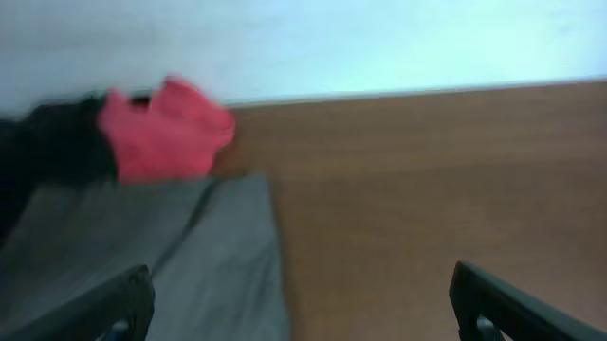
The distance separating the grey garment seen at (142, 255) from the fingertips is 283 mm.
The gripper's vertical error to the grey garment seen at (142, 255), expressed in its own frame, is 146 mm down.
